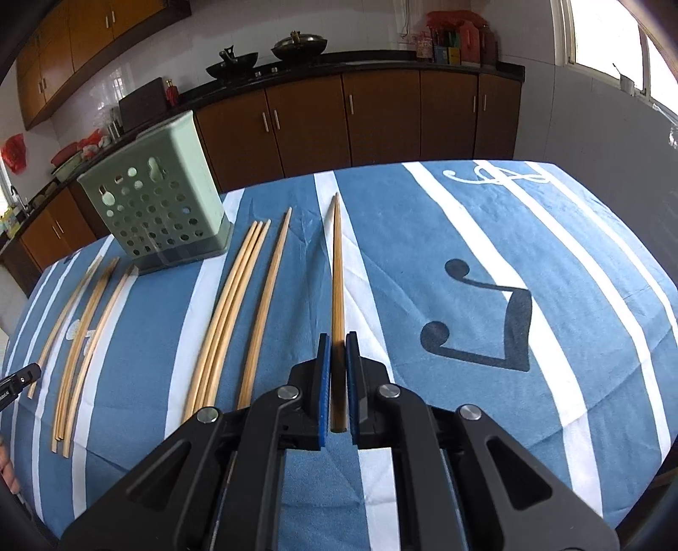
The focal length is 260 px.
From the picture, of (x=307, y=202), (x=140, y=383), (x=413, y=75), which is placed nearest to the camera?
(x=140, y=383)

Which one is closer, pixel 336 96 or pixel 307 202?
pixel 307 202

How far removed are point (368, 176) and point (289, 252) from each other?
164 mm

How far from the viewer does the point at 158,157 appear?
0.16 metres

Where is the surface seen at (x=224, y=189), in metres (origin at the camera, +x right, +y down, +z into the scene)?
(-0.634, -0.475, 1.301)

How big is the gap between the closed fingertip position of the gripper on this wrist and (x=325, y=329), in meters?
0.04

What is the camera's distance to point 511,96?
104.2 cm

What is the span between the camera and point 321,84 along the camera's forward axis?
99.6 centimetres

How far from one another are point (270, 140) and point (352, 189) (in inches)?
42.95

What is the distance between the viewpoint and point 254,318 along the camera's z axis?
0.610 ft

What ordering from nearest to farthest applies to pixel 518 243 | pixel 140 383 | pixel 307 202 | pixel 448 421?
pixel 448 421 → pixel 140 383 → pixel 518 243 → pixel 307 202

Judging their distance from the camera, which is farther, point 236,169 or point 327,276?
point 236,169

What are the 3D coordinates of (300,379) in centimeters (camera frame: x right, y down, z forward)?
(-1.4, 3.8, 9.0)

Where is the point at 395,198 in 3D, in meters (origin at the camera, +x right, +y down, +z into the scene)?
(0.064, -0.087, 0.281)

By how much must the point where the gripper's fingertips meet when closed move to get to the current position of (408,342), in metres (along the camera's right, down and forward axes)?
(0.043, 0.006, 0.030)

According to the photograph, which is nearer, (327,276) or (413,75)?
(327,276)

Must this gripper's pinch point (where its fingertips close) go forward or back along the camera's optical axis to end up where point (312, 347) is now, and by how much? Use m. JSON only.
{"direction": "forward", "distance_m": 0.035}

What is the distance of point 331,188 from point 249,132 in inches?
42.82

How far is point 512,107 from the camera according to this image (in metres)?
1.10

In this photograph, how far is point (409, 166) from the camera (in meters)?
0.34

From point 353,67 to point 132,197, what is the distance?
1.22 m

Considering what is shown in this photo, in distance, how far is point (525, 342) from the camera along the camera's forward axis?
0.14 meters

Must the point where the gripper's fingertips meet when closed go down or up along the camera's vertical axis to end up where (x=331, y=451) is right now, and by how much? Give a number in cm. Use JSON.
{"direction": "down", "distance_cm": 5.8}

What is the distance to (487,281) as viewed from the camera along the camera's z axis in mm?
185

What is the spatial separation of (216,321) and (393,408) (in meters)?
0.15

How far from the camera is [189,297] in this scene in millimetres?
208

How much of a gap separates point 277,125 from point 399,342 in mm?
1273
